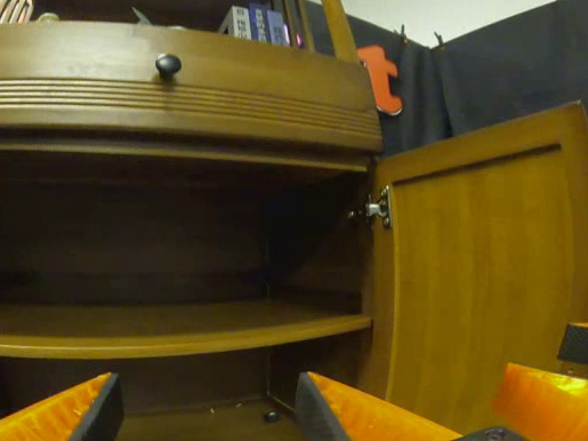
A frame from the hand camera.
The surface at 476,290 appears at a camera distance of 32.5cm.
The inner shelf located at 136,328 appears at a camera distance of 37.6cm.
The surface at 254,330 appears at a camera distance of 38.8cm.
The brown wooden shoe cabinet located at 136,88 appears at a camera distance of 29.2cm.
The surface at 163,414 appears at a camera distance of 62.0cm.
